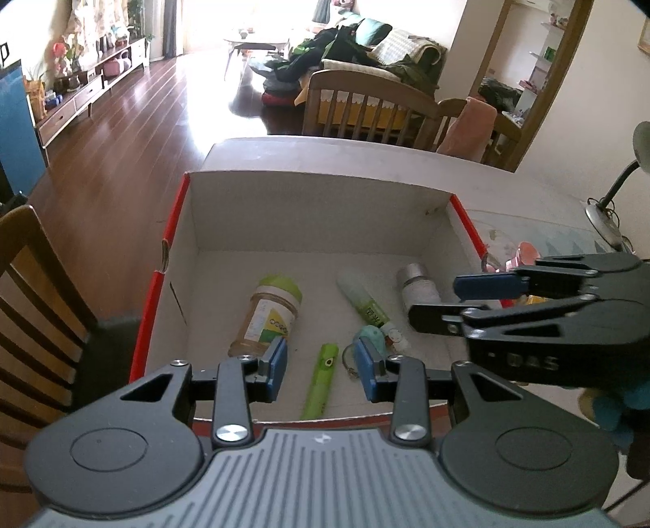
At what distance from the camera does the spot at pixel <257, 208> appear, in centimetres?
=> 29 centimetres
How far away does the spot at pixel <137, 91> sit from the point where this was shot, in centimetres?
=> 227 centimetres
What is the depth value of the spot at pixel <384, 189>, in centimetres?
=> 29 centimetres
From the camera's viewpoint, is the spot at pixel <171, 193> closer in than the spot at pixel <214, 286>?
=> no
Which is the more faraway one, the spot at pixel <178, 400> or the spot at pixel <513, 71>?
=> the spot at pixel <513, 71>
